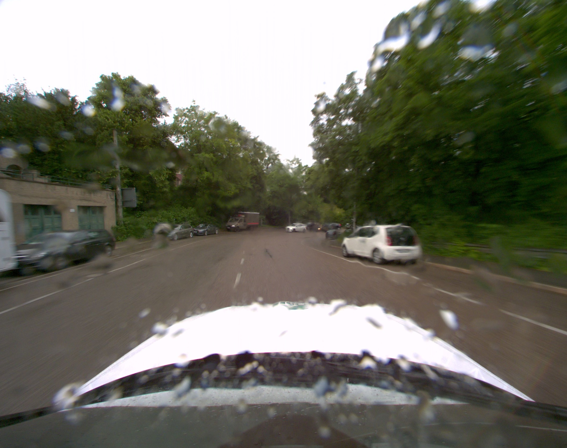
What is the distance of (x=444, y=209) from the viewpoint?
412 inches

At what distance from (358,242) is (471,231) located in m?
5.23

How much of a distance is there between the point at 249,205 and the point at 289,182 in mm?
9350

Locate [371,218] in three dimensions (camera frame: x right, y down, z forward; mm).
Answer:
(6515, -291, 16495)

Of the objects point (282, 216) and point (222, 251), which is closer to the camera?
point (222, 251)

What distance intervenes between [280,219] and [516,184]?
42.2 metres

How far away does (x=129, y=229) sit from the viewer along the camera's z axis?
18659mm

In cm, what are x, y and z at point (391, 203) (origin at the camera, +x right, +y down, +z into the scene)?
(604, -111, 1238)

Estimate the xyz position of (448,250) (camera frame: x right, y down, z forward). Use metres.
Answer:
(6.61, 1.11, 8.70)

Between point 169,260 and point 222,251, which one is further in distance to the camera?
point 222,251

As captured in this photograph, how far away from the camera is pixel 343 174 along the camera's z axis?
21.8m

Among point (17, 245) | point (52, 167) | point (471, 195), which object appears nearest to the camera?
point (17, 245)

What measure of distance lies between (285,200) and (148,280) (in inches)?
1608

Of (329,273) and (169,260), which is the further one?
(169,260)

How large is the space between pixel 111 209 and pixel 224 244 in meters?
10.2

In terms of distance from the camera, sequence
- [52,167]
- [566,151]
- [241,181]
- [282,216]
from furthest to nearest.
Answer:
[282,216] > [241,181] > [52,167] > [566,151]

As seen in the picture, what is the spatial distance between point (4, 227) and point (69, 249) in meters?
2.47

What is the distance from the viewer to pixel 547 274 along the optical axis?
509cm

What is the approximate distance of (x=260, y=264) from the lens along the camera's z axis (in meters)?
8.15

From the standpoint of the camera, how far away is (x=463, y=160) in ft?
38.6

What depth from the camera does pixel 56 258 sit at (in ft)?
25.6

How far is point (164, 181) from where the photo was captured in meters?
23.5

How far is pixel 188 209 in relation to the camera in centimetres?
2849
